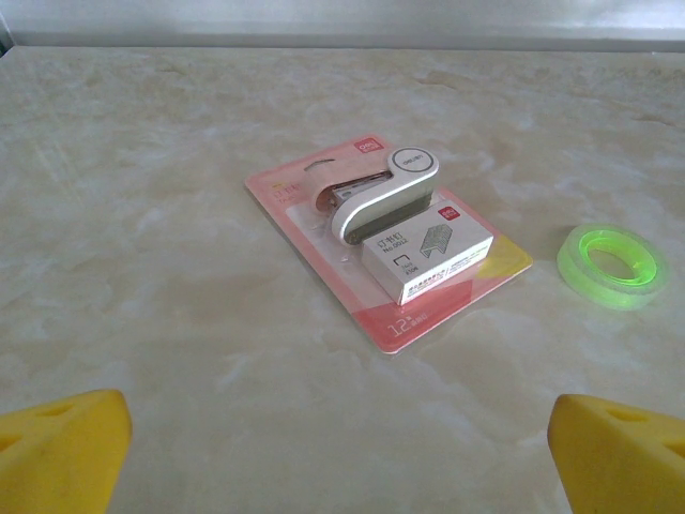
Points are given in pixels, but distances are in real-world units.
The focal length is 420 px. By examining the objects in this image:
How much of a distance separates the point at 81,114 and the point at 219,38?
156 millimetres

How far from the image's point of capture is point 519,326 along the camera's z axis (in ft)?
0.613

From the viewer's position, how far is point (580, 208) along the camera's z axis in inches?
9.40

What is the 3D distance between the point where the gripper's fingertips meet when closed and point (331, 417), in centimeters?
6.9

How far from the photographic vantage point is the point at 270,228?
0.733 ft

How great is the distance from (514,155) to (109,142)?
26.4cm

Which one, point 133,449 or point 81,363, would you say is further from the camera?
point 81,363

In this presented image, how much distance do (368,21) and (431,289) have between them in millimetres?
299

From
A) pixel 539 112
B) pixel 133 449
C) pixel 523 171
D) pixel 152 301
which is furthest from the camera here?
pixel 539 112

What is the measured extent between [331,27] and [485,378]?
34.5 cm

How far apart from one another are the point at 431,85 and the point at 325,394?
0.875 feet

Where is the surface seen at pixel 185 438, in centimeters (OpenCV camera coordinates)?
(-5.5, 6.5, 15.2)

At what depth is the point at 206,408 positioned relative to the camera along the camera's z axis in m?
0.160

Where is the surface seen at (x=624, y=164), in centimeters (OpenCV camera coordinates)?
(18.6, -6.2, 26.8)

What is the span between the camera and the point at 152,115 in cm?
29.6

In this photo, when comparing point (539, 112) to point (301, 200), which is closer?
point (301, 200)

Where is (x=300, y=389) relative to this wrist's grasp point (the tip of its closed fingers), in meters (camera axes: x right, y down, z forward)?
(-0.015, 0.016, 0.072)

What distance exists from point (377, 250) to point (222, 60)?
257 mm

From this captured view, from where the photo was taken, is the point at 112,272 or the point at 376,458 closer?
the point at 376,458

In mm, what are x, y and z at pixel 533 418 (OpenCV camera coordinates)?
(76, 60, 160)

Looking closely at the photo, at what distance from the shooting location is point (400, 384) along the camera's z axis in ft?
0.551

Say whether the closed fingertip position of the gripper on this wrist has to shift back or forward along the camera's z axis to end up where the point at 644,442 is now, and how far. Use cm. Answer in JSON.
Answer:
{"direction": "back", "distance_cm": 2.5}

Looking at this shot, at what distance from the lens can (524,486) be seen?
0.144 m

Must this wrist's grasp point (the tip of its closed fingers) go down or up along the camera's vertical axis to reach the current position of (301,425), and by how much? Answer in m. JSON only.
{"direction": "down", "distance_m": 0.027}

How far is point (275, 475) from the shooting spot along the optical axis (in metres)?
0.145

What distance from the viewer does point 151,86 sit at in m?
0.324

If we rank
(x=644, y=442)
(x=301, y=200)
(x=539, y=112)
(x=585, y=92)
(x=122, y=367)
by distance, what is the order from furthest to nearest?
(x=585, y=92) > (x=539, y=112) > (x=301, y=200) > (x=122, y=367) > (x=644, y=442)
